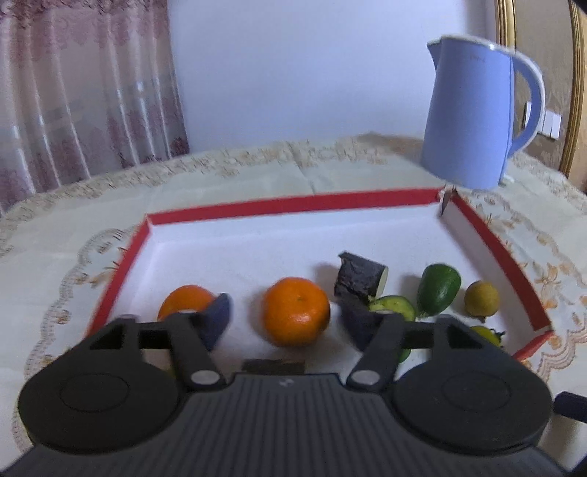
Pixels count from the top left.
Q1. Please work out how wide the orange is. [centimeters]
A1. 3.9 centimetres

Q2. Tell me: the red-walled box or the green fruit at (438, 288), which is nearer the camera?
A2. the green fruit

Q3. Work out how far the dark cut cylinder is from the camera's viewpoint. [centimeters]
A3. 16.6 centimetres

